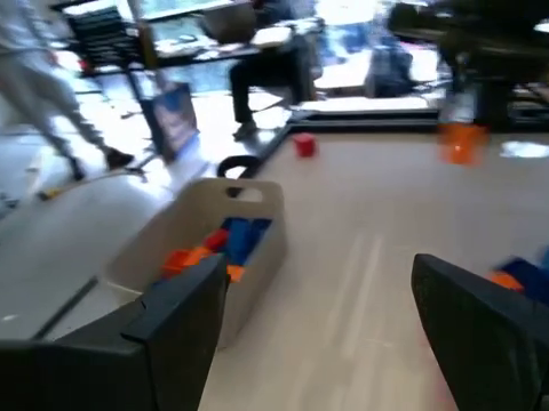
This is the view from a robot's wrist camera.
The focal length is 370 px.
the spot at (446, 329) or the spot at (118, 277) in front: spot at (446, 329)
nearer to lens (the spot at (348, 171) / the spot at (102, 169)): spot at (348, 171)
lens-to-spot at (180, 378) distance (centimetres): 7.3
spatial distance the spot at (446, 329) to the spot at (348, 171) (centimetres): 52.0
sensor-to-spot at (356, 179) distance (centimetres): 57.0
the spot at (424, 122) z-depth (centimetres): 65.1
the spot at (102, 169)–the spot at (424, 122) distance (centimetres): 300.1
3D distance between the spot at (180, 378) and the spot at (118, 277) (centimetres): 35.1
